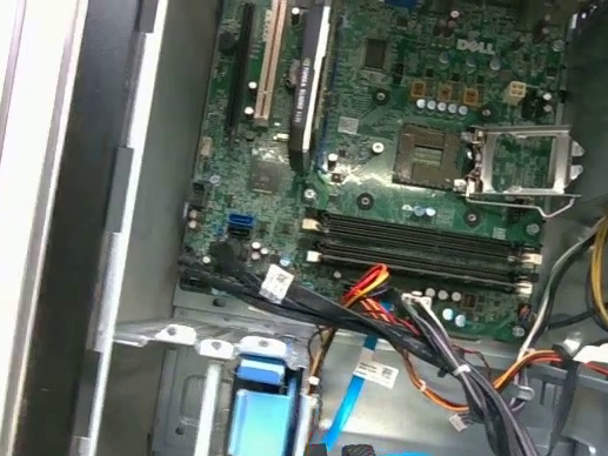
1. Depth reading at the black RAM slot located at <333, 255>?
31.3cm
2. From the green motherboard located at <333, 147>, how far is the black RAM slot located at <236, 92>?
7.6cm
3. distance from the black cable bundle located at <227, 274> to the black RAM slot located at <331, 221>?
8.4cm
